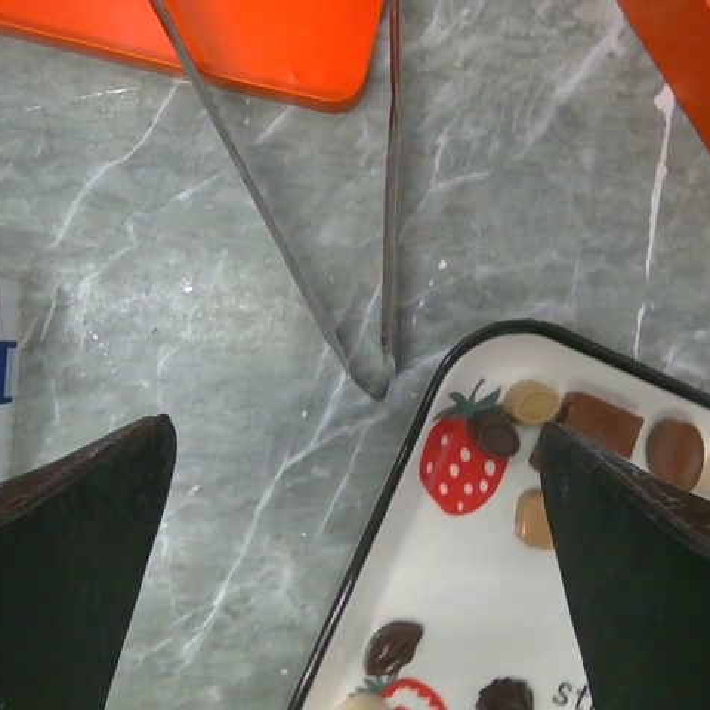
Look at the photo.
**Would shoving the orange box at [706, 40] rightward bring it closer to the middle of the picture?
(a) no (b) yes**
a

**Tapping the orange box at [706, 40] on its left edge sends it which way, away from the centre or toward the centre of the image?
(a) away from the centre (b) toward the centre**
a

